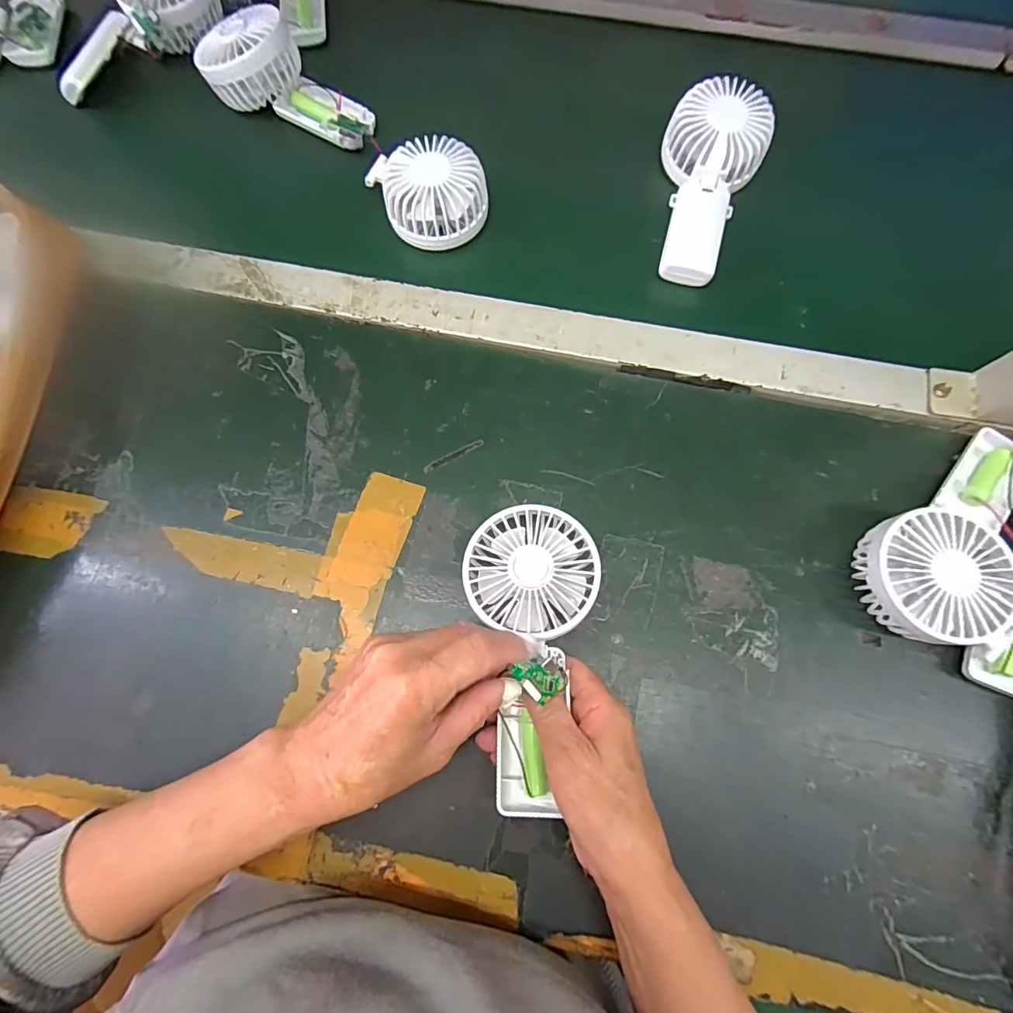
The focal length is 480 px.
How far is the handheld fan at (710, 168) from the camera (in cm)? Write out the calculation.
Opposite edges: (746, 79), (660, 278)
Real span ≈ 18.4 cm
Span in the image = √((746 − 660)² + (278 − 79)²) = 217 px
Depth = focal length × real span / span in the image = 480 × 18.4 / 217 = 40.7 cm
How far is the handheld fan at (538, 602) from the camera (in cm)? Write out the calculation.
Opposite edges: (552, 507), (501, 816)
Real span ≈ 19.2 cm
Span in the image = √((552 − 501)² + (816 − 507)²) = 313 px
Depth = focal length × real span / span in the image = 480 × 19.2 / 313 = 29.4 cm
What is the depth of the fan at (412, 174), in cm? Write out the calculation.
Opposite edges: (302, 77), (466, 244)
Real span ≈ 20.7 cm
Span in the image = √((466 − 302)² + (244 − 77)²) = 234 px
Depth = focal length × real span / span in the image = 480 × 20.7 / 234 = 42.5 cm
